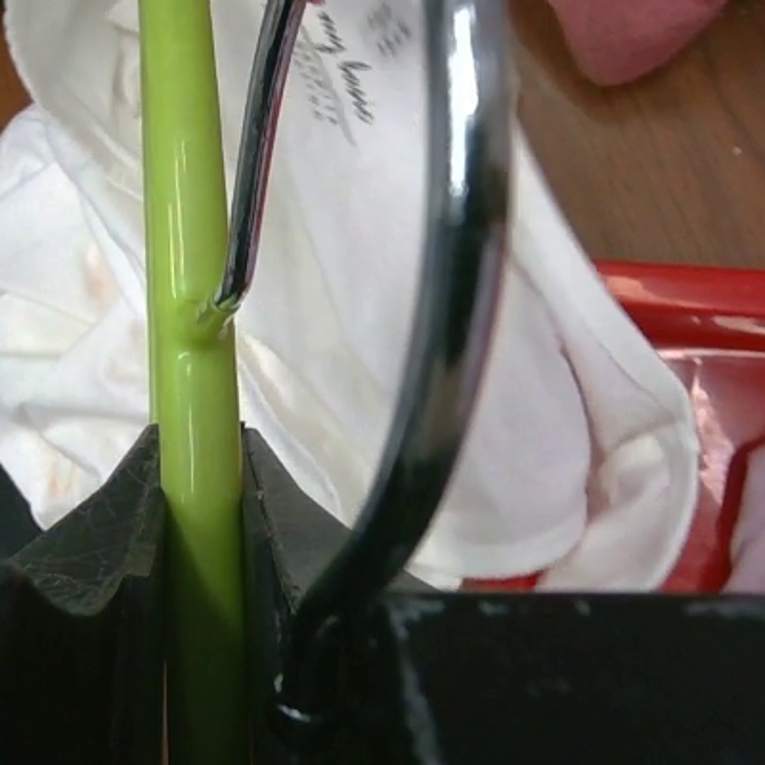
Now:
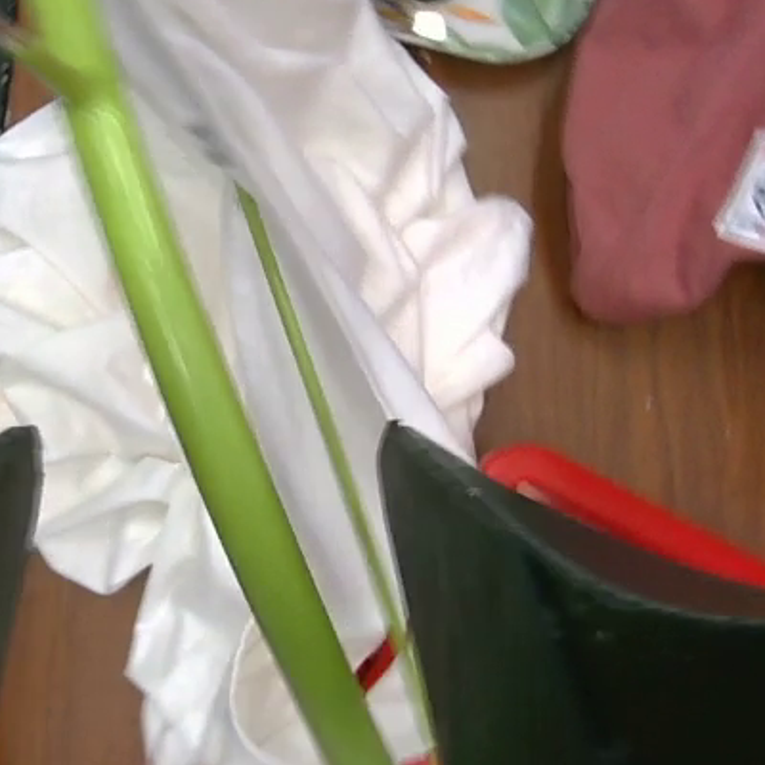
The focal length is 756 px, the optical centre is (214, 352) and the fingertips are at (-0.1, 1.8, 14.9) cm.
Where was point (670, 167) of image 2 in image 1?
out of view
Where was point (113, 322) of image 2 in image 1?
[103, 326]
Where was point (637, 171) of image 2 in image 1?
out of view
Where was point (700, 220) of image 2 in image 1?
out of view
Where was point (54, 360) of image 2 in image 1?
[61, 388]
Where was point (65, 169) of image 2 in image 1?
[14, 204]
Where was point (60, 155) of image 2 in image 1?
[7, 194]
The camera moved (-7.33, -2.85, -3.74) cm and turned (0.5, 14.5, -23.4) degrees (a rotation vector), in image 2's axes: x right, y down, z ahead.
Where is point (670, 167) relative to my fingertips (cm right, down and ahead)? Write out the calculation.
Same point in image 1: out of view, so can't triangulate
Depth ≈ 30.9 cm
Right of the camera ≈ 18.9 cm
Down from the camera ≈ -7.7 cm
From the fingertips = (right, down, depth) - fingertips = (18.9, -7.7, 30.9) - (-0.1, 1.8, 14.9) = (19.0, -9.5, 16.0) cm
Between the fingers? no
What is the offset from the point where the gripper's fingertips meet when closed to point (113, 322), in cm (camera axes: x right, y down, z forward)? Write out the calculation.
Same point in image 1: (103, 326)
Lens distortion: small
Without the rotation = (103, 326) rotated by (-0.5, -14.5, 23.4) degrees = (-79, 246)
Shift in x = -79 - 113 = -192 px
Pixels from centre = -79 - 214 = -293 px
Depth = (focal length × move right - pixels from centre × move ahead) / shift = (756 × (-7.33) - (-293) × (-3.74)) / (-192) = (-5541.48 - 1095.82) / (-192) = -6637.3 / (-192) = 34.6 cm
Right of the camera = (x - centre x) × depth / focal length = (113 - 214) × 34.6 / 756 = -4.6 cm
Down from the camera = (y - centre y) × depth / focal length = (322 - 352) × 34.6 / 756 = -1.4 cm
From the fingertips = (right, down, depth) - fingertips = (-4.6, -1.4, 34.6) - (-0.1, 1.8, 14.9) = (-4.5, -3.2, 19.7) cm
Between the fingers? no
